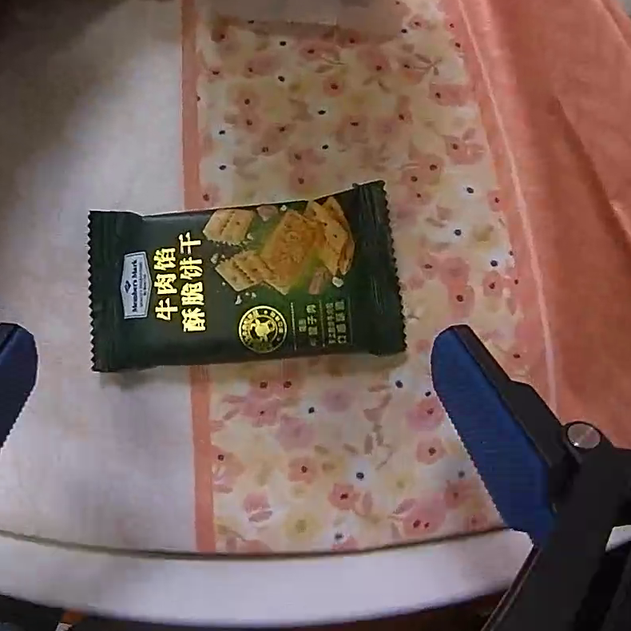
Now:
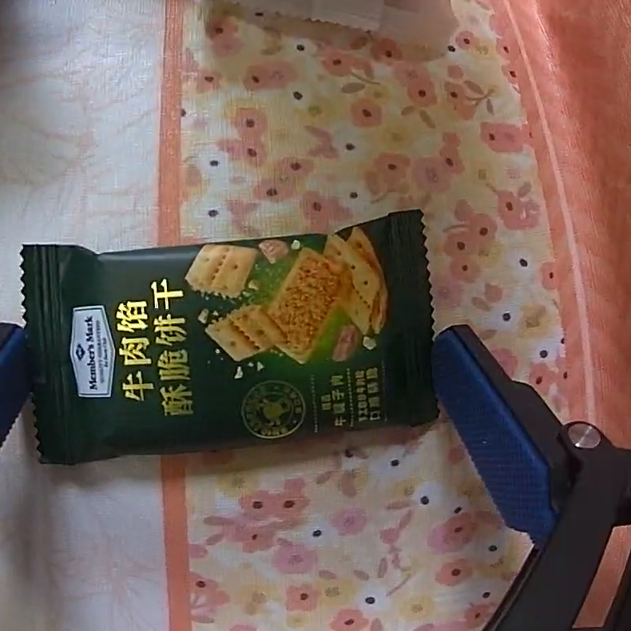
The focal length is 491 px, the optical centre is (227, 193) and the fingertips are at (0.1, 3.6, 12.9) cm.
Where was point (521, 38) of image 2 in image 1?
[466, 15]
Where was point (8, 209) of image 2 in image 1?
[74, 179]
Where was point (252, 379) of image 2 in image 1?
[247, 305]
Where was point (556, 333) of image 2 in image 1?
[504, 246]
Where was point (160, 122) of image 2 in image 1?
[182, 106]
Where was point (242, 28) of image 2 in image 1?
[239, 33]
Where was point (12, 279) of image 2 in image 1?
[81, 235]
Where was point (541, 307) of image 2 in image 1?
[489, 225]
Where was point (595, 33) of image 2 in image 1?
out of view
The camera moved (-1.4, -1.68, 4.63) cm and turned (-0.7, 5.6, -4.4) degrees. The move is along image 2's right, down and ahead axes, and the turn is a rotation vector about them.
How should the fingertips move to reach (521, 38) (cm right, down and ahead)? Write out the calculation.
In image 1: (466, 15)
Lens distortion: too large to triangulate
Depth by eye ≈ 14.0 cm
Right of the camera ≈ 10.1 cm
Down from the camera ≈ -5.3 cm
From the fingertips = (right, down, depth) − fingertips = (10.1, -5.3, 14.0) − (0.1, 3.6, 12.9) = (10.0, -8.9, 1.1) cm
Between the fingers? no
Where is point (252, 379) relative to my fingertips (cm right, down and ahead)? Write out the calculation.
In image 1: (247, 305)
Lens distortion: too large to triangulate
Depth by eye ≈ 10.6 cm
Right of the camera ≈ 0.6 cm
Down from the camera ≈ 4.2 cm
From the fingertips = (right, down, depth) − fingertips = (0.6, 4.2, 10.6) − (0.1, 3.6, 12.9) = (0.5, 0.6, -2.3) cm
Between the fingers? yes
